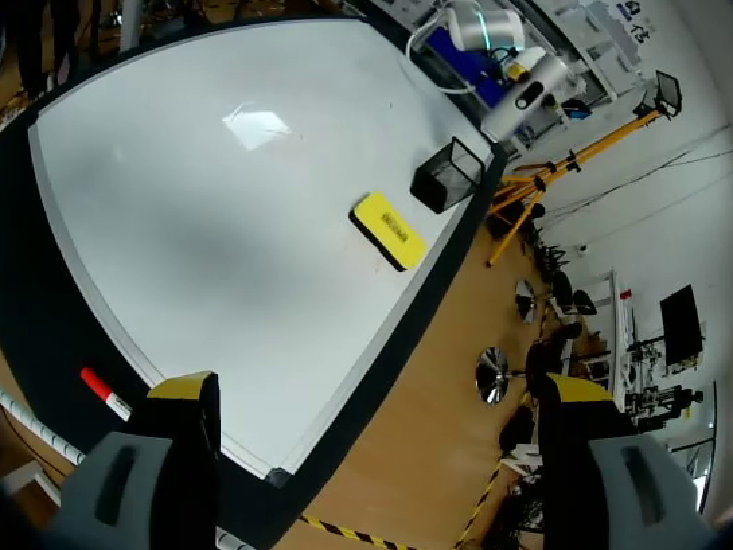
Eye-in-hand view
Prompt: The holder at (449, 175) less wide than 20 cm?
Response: yes

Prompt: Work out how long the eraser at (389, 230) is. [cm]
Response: around 11.6 cm

